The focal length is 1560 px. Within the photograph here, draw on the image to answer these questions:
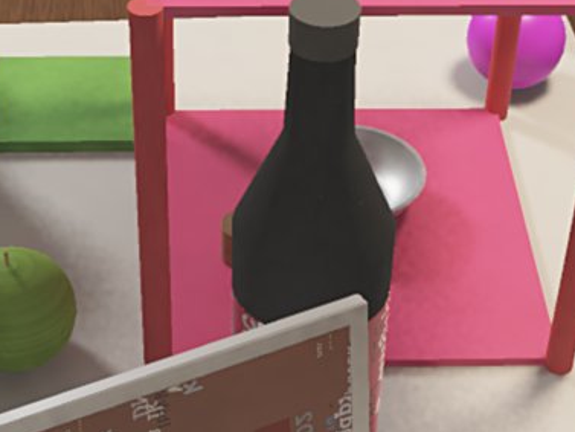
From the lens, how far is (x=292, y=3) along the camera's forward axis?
0.65 metres

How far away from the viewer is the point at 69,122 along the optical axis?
1.08 metres

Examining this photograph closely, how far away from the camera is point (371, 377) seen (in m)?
0.75

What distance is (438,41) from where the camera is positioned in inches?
46.68

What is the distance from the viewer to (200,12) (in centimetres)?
75.5

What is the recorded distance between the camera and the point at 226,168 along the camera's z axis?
1.05 metres

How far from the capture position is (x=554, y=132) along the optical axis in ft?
3.61

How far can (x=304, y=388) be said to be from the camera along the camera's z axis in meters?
0.67

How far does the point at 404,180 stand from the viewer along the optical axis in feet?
3.34
